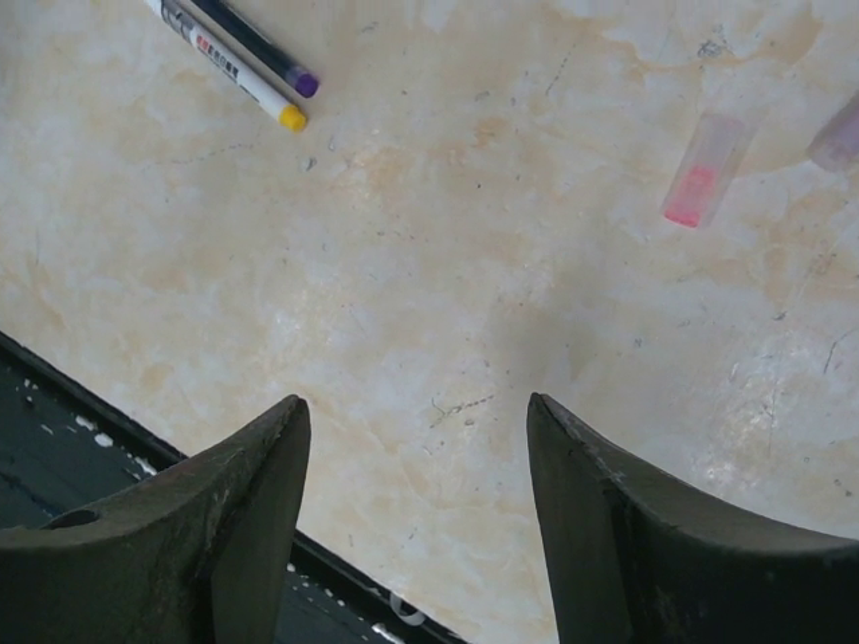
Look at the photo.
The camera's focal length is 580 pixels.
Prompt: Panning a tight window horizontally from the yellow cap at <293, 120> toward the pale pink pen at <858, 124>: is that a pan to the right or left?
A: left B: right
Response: B: right

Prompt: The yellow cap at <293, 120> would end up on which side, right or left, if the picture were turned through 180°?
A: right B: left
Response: A: right

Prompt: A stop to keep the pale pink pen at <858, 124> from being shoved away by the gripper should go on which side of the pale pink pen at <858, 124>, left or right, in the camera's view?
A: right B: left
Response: A: right

